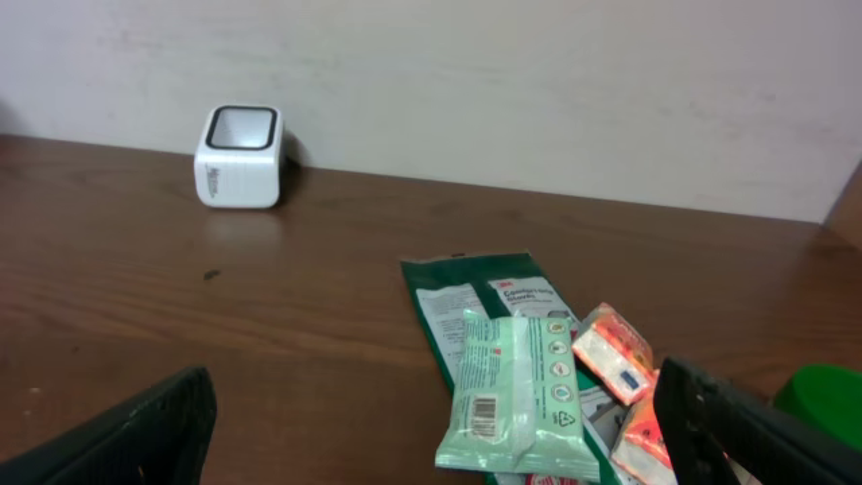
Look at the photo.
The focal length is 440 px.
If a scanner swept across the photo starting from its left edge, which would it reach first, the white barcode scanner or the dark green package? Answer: The white barcode scanner
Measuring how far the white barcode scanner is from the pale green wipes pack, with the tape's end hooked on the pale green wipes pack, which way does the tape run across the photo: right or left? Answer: Left
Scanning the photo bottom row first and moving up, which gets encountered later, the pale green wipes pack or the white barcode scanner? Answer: The white barcode scanner
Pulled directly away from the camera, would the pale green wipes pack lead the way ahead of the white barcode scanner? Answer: No
